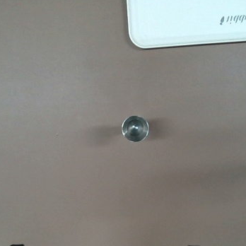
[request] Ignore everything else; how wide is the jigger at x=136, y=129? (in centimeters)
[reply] 4.8 centimeters.
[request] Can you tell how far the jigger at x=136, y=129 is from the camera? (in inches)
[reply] 19.5 inches.
